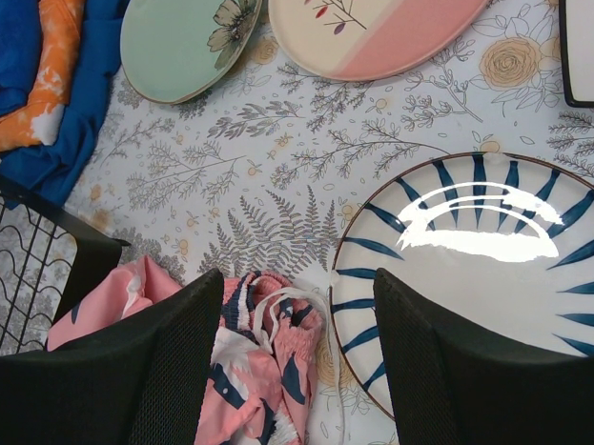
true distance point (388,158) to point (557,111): 4.7 in
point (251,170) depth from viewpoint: 14.4 in
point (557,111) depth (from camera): 10.0 in
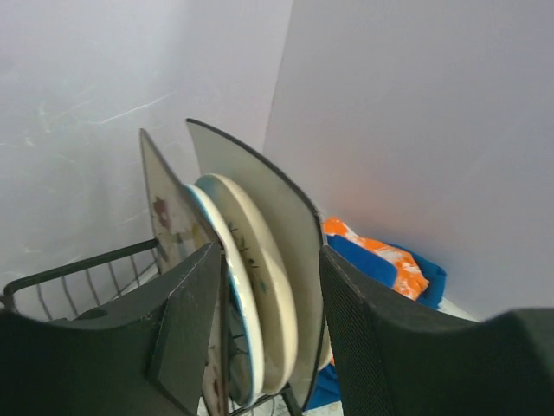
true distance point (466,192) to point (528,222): 3.8 in
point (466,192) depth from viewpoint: 21.9 in
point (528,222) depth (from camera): 20.5 in
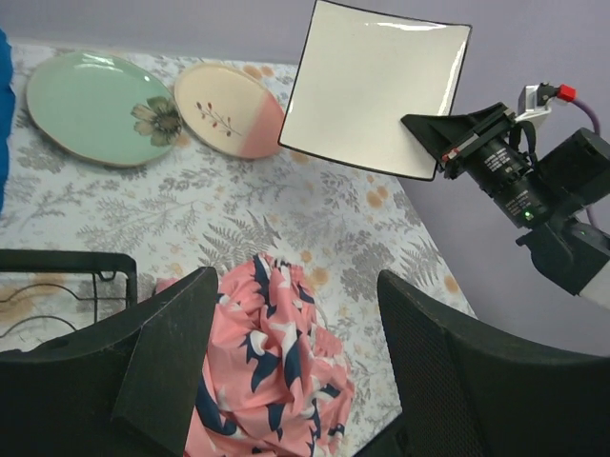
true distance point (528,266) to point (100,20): 33.7 in
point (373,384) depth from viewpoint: 22.4 in
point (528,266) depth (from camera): 28.1 in
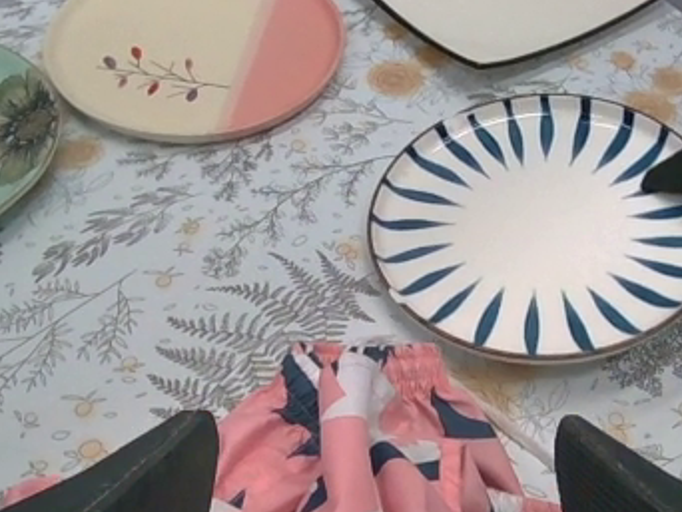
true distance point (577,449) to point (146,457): 2.7 in
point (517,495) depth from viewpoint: 14.0 in
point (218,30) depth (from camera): 23.3 in
